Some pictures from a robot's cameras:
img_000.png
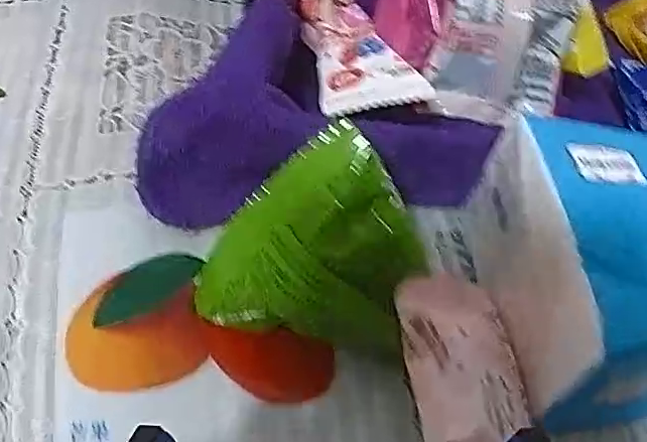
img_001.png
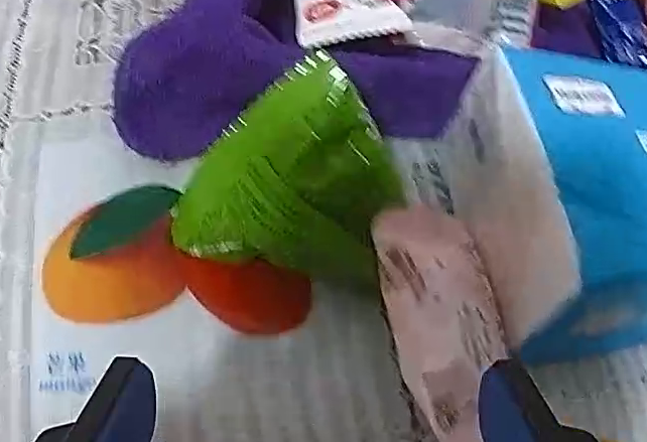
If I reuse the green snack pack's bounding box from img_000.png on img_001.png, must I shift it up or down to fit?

up

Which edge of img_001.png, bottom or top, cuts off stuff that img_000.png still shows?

top

